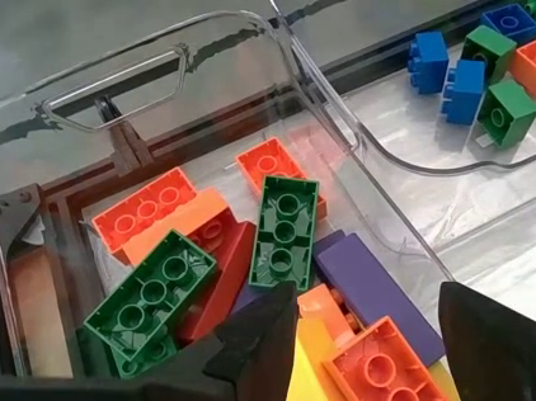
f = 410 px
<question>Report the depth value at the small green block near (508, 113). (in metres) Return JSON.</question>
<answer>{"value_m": 0.27}</answer>
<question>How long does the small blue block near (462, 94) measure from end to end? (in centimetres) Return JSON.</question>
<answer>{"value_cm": 4}</answer>
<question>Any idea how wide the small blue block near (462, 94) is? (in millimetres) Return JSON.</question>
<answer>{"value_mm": 25}</answer>
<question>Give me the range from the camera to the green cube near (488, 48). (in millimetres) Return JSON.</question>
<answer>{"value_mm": 300}</answer>
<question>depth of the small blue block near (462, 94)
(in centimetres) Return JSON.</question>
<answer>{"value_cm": 28}</answer>
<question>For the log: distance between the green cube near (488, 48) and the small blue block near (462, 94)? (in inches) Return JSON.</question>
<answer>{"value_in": 2}</answer>
